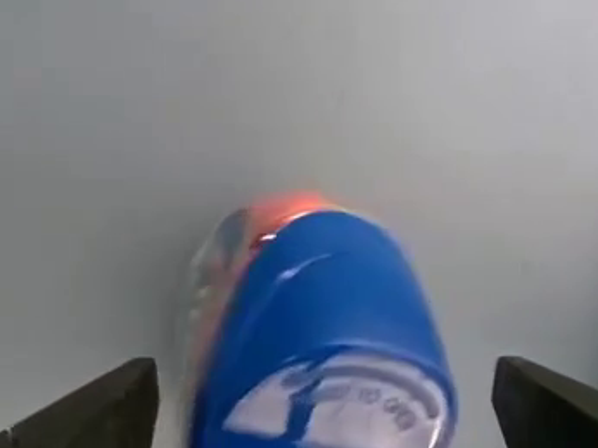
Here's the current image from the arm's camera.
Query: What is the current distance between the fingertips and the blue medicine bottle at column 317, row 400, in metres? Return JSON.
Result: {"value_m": 0.027}
